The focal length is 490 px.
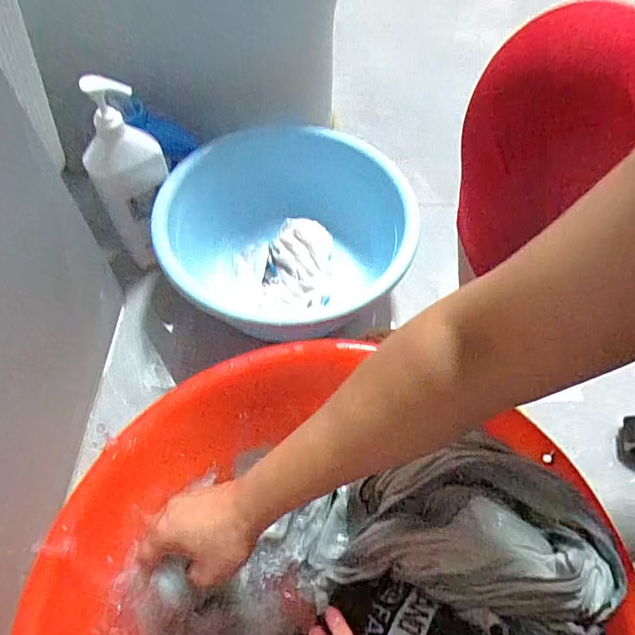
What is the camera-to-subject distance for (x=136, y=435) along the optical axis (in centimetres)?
47.5

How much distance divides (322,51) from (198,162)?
0.41m

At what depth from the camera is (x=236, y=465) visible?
1.840ft

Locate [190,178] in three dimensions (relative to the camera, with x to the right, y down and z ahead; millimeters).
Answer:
(-193, -211, 739)

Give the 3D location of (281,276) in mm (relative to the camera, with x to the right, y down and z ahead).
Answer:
(-52, -59, 707)

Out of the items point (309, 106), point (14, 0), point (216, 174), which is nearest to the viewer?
point (14, 0)

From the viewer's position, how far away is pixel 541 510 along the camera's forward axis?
412 millimetres

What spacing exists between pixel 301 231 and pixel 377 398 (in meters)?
0.47

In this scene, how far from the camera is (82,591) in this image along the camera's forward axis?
17.14 inches

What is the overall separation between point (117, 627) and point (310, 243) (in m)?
0.53

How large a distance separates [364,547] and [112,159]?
55.3 centimetres

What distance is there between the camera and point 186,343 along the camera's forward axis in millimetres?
869

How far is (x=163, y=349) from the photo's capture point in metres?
0.86

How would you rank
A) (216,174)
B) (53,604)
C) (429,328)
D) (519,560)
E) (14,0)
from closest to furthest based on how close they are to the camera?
(429,328) → (519,560) → (53,604) → (14,0) → (216,174)

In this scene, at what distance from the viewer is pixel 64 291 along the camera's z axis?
571 millimetres

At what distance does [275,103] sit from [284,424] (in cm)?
79.8

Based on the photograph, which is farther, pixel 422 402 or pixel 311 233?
pixel 311 233

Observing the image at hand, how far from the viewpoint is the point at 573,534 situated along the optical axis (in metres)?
0.39

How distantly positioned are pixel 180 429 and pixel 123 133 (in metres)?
0.38

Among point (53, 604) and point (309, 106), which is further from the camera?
point (309, 106)

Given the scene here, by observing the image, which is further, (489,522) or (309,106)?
(309,106)

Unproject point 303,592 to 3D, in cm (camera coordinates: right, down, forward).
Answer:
(-1.4, 28.3, 50.0)

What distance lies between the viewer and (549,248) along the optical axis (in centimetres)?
27.0
